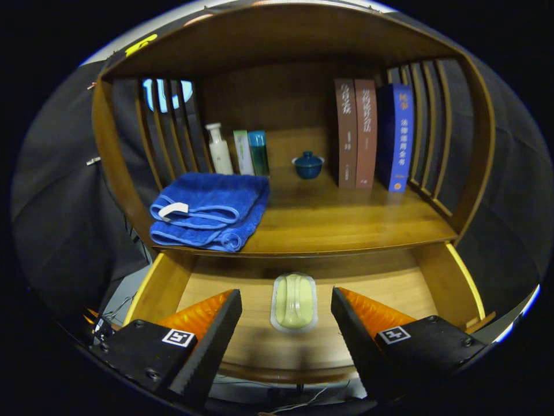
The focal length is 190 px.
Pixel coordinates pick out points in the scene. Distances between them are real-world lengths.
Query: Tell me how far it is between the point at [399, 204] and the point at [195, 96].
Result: It's about 58.9 cm.
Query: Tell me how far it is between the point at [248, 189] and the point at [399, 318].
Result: It's about 27.5 cm.
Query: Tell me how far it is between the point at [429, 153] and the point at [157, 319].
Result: It's about 60.6 cm.
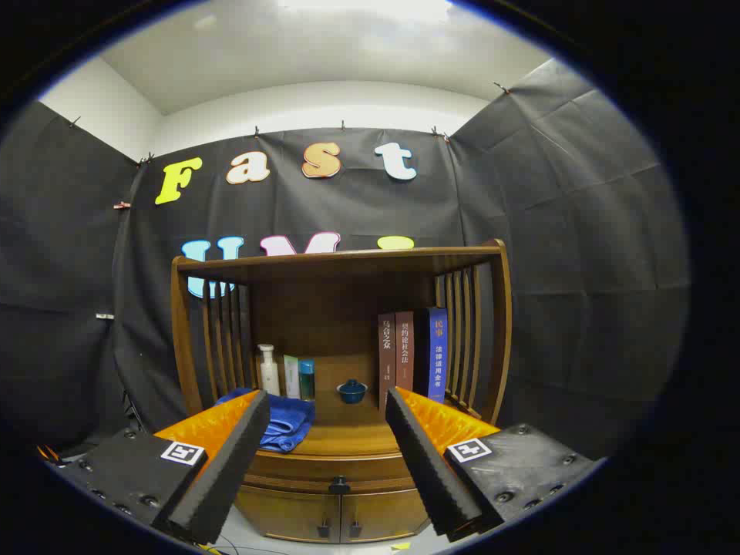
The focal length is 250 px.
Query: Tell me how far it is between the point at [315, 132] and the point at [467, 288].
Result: It's about 134.0 cm.
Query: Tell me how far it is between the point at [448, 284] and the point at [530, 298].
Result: It's about 49.0 cm.
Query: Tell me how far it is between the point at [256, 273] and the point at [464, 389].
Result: It's about 51.9 cm.
